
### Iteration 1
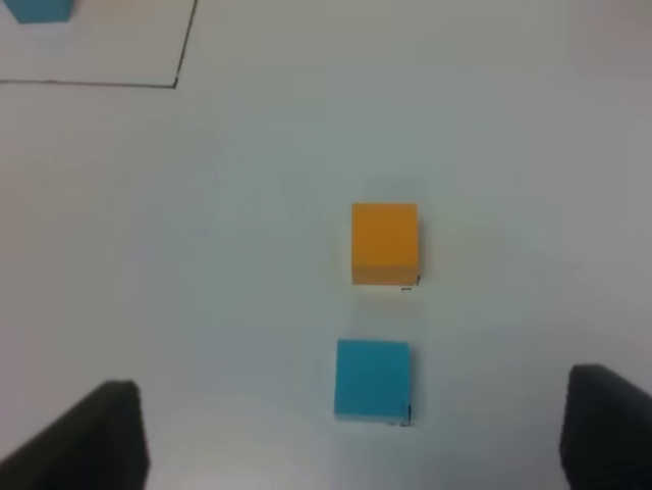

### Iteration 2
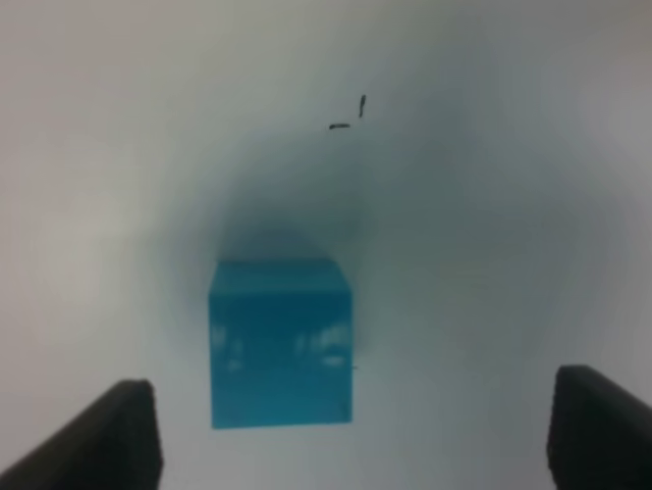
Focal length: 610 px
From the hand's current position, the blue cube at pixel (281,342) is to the left.
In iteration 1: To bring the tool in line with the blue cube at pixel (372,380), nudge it right.
